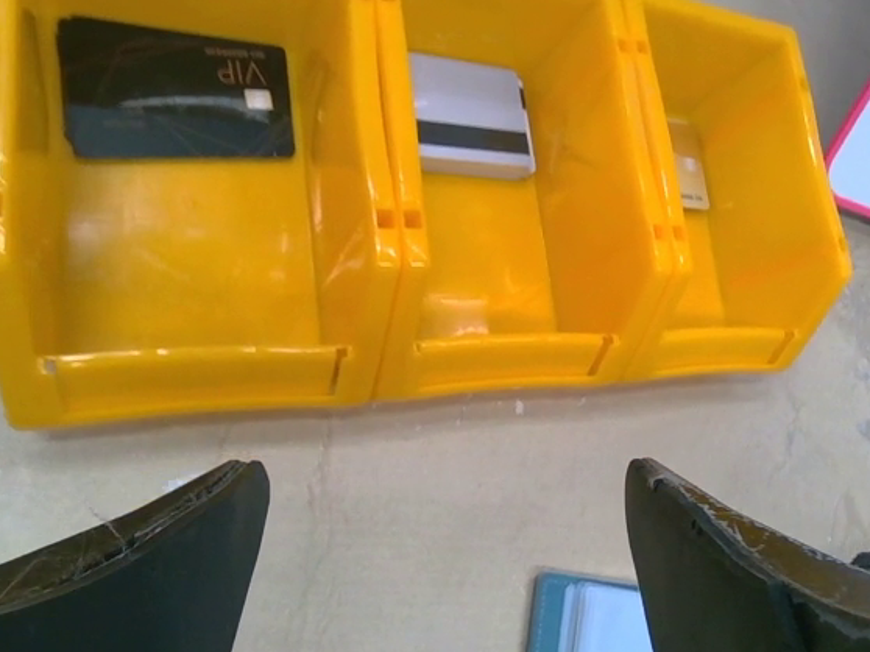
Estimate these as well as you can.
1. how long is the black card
8.7 cm.
